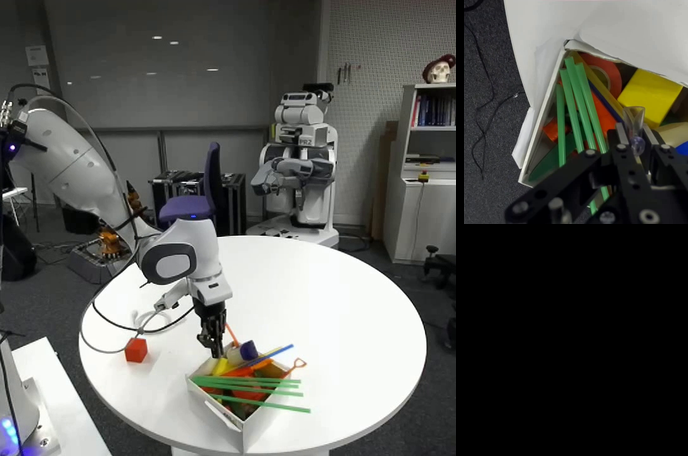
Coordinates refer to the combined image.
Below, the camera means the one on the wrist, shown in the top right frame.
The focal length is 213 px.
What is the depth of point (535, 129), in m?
0.216
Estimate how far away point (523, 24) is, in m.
0.264
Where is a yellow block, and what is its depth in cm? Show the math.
Location: (649, 93)
Edges: (628, 81), (670, 109)
Span in the image = √((670 - 628)² + (109 - 81)²) = 50 px
Actual span ≈ 5.0 cm
Depth = focal length · actual span / span in the image = 213 · 5.0 / 50 = 21.3 cm
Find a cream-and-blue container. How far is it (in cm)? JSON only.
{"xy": [677, 133], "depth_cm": 19.9}
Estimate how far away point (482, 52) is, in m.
1.033
